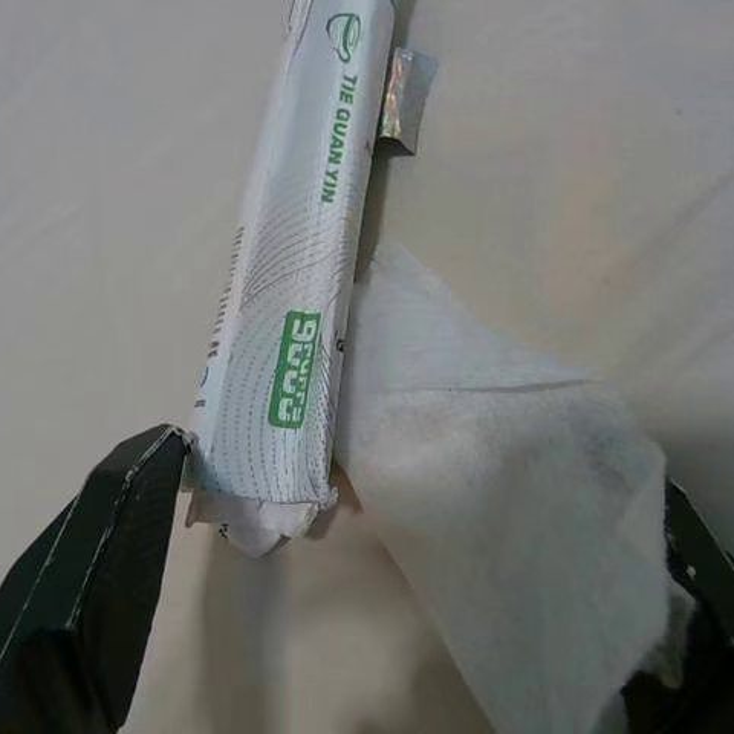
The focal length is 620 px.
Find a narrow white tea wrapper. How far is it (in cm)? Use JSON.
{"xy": [265, 404], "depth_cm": 11.2}
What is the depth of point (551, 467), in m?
0.088
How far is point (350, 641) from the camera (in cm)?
10.9
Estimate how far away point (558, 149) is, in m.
0.122
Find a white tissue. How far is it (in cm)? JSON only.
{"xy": [506, 480], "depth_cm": 9.1}
